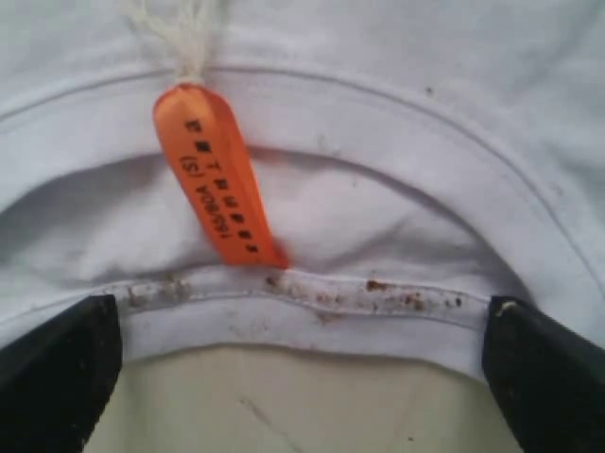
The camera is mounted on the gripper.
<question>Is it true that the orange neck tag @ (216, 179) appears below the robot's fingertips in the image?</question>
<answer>No.</answer>
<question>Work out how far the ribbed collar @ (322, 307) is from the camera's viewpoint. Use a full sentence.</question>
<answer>The camera's distance to the ribbed collar @ (322, 307) comes out to 12.9 cm.</answer>
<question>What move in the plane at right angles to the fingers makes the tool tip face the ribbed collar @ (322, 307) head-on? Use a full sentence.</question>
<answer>The gripper is lined up with the ribbed collar @ (322, 307) once it moves 0.4 cm right and 0.0 cm up.</answer>
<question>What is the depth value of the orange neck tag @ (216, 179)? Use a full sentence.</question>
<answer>The range from the camera to the orange neck tag @ (216, 179) is 10.7 cm.</answer>
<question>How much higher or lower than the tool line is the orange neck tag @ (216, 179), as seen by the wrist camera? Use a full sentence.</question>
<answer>The up/down offset of the orange neck tag @ (216, 179) from the tool axis, in the gripper frame, is 4.0 cm up.</answer>
